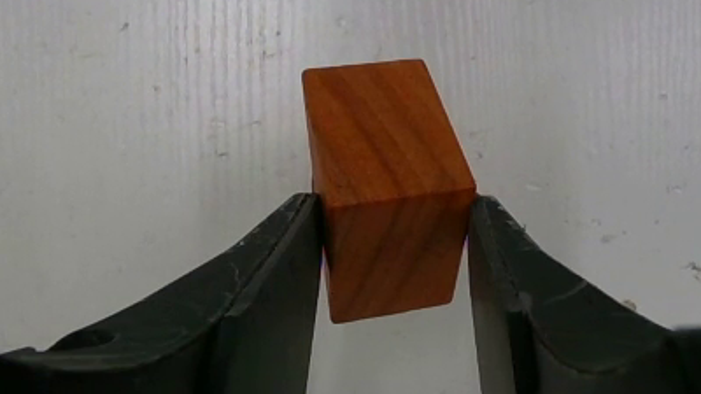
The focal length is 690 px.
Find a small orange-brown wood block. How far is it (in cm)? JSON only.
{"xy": [391, 179], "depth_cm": 13.3}
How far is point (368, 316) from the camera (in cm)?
15.7
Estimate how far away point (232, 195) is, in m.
0.214
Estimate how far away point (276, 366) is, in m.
0.107
